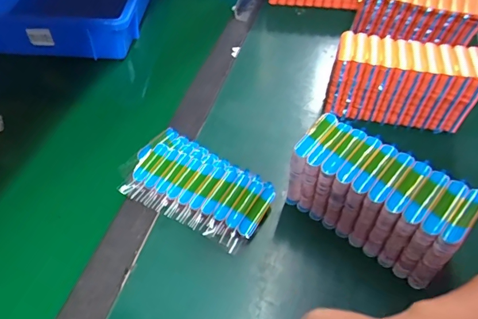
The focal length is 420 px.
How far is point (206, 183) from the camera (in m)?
0.462
